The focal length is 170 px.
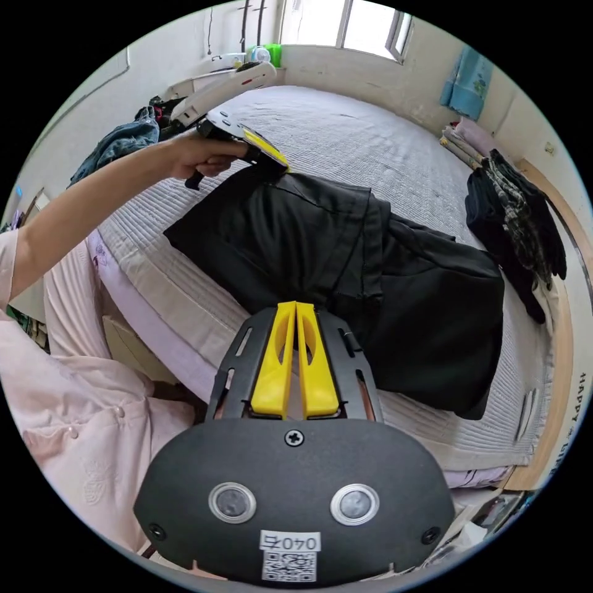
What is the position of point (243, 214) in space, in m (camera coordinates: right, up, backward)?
(-0.083, 0.137, -0.238)

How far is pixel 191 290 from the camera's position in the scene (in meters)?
0.22

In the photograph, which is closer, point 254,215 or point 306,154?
point 254,215

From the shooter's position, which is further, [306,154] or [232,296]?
[306,154]

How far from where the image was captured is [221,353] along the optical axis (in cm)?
20.6

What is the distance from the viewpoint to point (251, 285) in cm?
21.3

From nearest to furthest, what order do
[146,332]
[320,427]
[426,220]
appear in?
[320,427] < [146,332] < [426,220]

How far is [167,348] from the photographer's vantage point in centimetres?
20.5

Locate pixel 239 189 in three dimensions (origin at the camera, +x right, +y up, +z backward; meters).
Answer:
(-0.100, 0.197, -0.252)

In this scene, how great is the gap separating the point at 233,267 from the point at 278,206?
11.7cm

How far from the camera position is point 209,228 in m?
0.23

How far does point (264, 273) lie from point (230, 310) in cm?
6.5

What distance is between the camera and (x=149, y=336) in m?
0.21

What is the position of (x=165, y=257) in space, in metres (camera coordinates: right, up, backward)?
(-0.222, 0.078, -0.236)

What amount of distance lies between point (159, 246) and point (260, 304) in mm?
231

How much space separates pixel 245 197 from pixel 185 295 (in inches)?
7.19

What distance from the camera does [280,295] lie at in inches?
8.29

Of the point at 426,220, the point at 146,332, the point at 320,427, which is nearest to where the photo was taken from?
the point at 320,427

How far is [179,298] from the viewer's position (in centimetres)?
22.0

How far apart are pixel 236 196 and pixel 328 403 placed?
0.31m

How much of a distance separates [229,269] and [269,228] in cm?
7.9

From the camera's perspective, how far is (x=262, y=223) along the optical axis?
0.23 meters

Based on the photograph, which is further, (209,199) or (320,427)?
(209,199)
